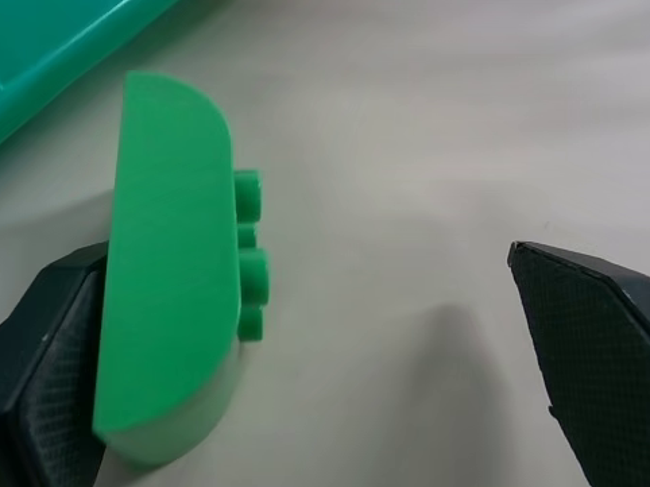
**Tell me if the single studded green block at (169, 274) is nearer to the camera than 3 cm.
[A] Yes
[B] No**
[B] No

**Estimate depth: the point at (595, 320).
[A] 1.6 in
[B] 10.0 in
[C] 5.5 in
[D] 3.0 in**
[D] 3.0 in

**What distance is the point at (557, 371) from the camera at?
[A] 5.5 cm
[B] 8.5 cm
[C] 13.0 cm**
[B] 8.5 cm

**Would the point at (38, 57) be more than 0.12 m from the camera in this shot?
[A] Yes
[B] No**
[B] No

